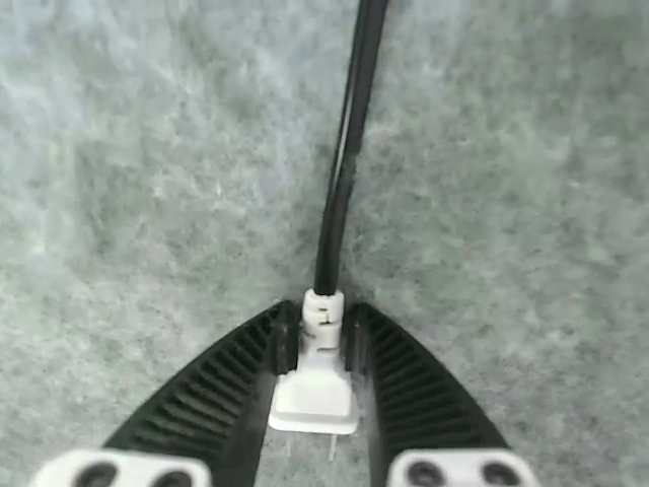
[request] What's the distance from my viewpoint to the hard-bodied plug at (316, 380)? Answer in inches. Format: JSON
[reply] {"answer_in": 4.8}
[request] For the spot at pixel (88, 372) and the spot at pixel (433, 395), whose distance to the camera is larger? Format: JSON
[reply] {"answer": "spot at pixel (88, 372)"}
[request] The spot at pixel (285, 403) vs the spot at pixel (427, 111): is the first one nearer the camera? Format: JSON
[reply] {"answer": false}
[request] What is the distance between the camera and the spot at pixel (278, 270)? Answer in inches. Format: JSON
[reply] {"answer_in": 4.6}
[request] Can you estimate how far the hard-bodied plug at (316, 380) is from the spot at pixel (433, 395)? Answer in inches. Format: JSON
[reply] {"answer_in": 1.6}
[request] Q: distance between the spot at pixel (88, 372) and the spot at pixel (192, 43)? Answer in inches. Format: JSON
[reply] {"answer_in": 3.8}
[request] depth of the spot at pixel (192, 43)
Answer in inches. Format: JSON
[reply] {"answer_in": 3.7}
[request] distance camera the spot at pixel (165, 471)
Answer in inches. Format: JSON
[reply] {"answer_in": 2.8}
